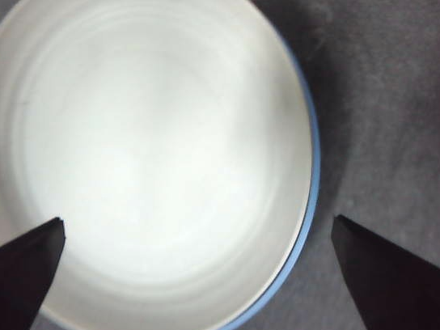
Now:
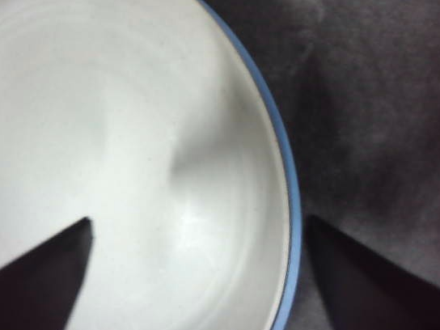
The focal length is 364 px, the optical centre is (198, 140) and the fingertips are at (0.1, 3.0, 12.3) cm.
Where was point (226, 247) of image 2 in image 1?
[259, 190]
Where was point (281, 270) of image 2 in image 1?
[304, 196]
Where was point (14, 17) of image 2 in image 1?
[98, 16]
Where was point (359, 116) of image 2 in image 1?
[357, 87]
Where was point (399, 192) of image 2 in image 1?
[387, 141]
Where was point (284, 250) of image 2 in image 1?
[307, 181]
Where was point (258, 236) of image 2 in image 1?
[285, 177]
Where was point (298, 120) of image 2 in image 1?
[313, 92]
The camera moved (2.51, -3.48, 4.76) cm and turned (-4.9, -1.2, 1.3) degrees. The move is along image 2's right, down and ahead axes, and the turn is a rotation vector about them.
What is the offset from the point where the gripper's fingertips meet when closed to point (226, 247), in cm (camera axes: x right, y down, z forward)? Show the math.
Match in image 1: (259, 190)
Lens distortion: small
Corrected for the turn = (259, 190) rotated by (4.9, 1.2, -1.3) degrees = (267, 157)
Parallax in y = 157 - 247 = -90 px
Pixels from centre = 157 - 140 = 17 px
Depth = (focal length * move down - pixels from centre * move ahead) / parallax = (364 * (-3.48) - 17 * 4.76) / (-90) = (-1266.72 - 80.92) / (-90) = -1347.64 / (-90) = 15.0 cm
Right of the camera = (x - centre x) * depth / focal length = (226 - 198) * 15.0 / 364 = 1.2 cm
Down from the camera = (y - centre y) * depth / focal length = (247 - 140) * 15.0 / 364 = 4.4 cm
From the fingertips = (right, down, depth) - fingertips = (1.2, 4.4, 15.0) - (0.1, 3.0, 12.3) = (1.1, 1.4, 2.7) cm
If I closed now, would that point be between the fingertips? no
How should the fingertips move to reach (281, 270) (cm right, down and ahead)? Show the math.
Match in image 1: (304, 196)
Lens distortion: small
Corrected for the turn = (304, 196) rotated by (4.9, 1.2, -1.3) degrees = (312, 162)
Parallax in y = 162 - 270 = -108 px
Pixels from centre = 162 - 140 = 22 px
Depth = (focal length * move down - pixels from centre * move ahead) / parallax = (364 * (-3.48) - 22 * 4.76) / (-108) = (-1266.72 - 104.72) / (-108) = -1371.44 / (-108) = 12.7 cm
Right of the camera = (x - centre x) * depth / focal length = (281 - 198) * 12.7 / 364 = 2.9 cm
Down from the camera = (y - centre y) * depth / focal length = (270 - 140) * 12.7 / 364 = 4.5 cm
From the fingertips = (right, down, depth) - fingertips = (2.9, 4.5, 12.7) - (0.1, 3.0, 12.3) = (2.8, 1.5, 0.4) cm
If I closed now, would that point be between the fingertips? maybe
